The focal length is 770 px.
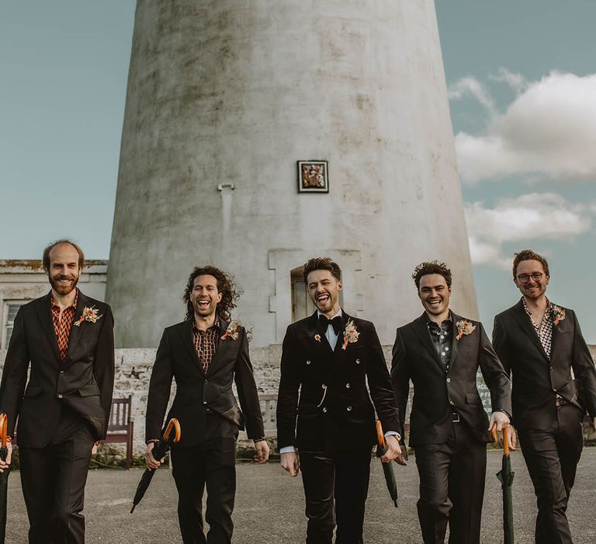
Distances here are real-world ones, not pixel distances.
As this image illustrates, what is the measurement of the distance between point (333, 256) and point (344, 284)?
0.53 meters

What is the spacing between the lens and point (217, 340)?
4.73 meters

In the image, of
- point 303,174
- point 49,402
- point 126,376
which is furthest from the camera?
point 303,174

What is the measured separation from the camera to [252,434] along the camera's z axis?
4676mm

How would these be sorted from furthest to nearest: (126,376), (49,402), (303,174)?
(303,174) > (126,376) > (49,402)

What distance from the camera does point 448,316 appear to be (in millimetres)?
4836

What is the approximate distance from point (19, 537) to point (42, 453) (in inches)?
77.1

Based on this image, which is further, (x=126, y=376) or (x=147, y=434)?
(x=126, y=376)

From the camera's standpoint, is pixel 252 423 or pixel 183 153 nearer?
pixel 252 423

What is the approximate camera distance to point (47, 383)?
436 centimetres

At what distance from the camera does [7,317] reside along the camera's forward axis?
1731cm

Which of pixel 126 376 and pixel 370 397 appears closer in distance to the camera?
pixel 370 397

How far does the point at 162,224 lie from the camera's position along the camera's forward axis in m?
14.6

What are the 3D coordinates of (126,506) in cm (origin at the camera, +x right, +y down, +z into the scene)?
(-158, 216, 711)

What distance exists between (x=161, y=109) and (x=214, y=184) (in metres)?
2.14

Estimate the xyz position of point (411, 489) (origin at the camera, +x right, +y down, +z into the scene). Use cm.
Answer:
(115, 220, 780)

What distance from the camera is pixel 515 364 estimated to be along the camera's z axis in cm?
514

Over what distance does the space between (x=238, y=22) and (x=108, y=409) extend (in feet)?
38.5

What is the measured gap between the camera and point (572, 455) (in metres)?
4.93

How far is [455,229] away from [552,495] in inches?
442

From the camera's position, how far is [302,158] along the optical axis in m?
14.3

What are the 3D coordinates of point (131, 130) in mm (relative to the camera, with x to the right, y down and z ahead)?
(-3426, -2899, 15844)

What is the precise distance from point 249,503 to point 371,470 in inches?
110
